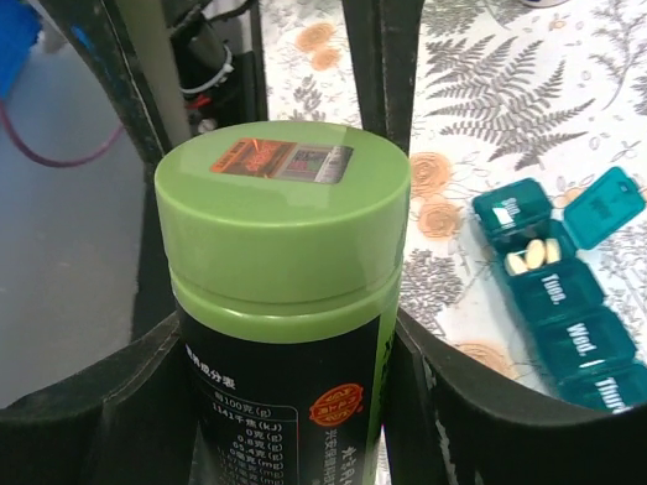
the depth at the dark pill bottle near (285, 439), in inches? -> around 3.9 in
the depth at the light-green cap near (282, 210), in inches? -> around 3.0 in
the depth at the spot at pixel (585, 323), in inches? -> around 9.5 in
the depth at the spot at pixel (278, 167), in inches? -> around 3.6 in
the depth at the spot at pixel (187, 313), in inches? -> around 3.6 in
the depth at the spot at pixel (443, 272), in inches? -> around 12.0 in
